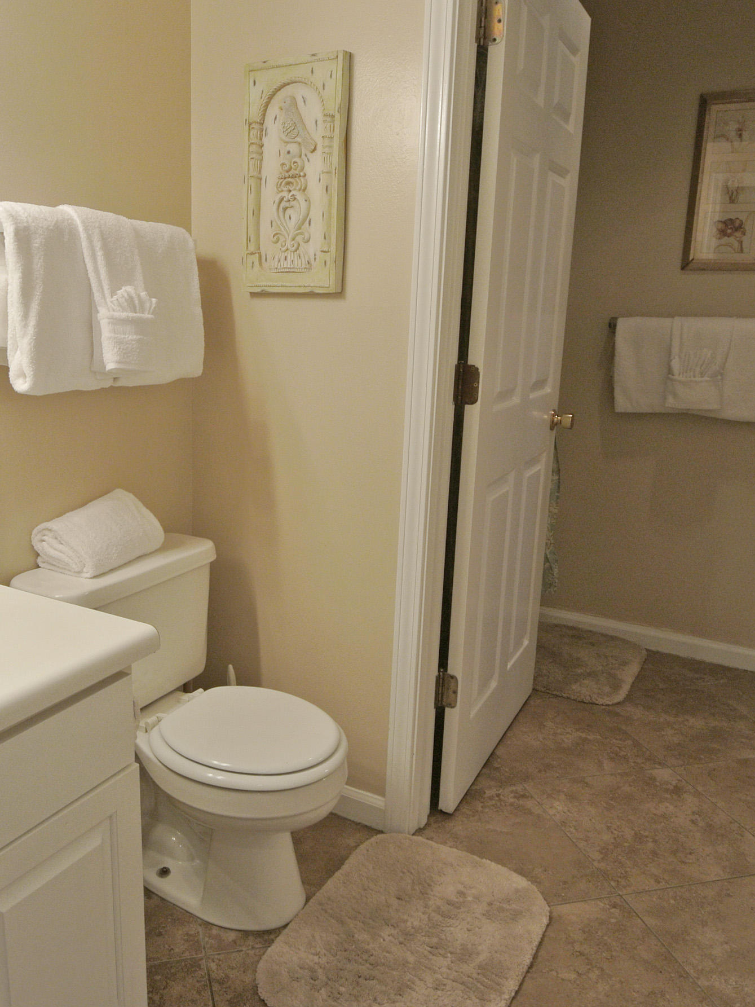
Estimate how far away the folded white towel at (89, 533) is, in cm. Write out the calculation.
Edges: (38, 565), (151, 512)
Real size ≈ 27.4 cm
Size in pixels = √((151 − 38)² + (565 − 512)²) = 125 px
Focal length ≈ 820 px
Depth = focal length × real size ÷ size in pixels = 820 × 27.4 ÷ 125 = 179.7 cm
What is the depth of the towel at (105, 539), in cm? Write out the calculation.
Edges: (38, 564), (151, 512)
Real size ≈ 27.4 cm
Size in pixels = √((151 − 38)² + (564 − 512)²) = 124 px
Depth = focal length × real size ÷ size in pixels = 820 × 27.4 ÷ 124 = 181.2 cm
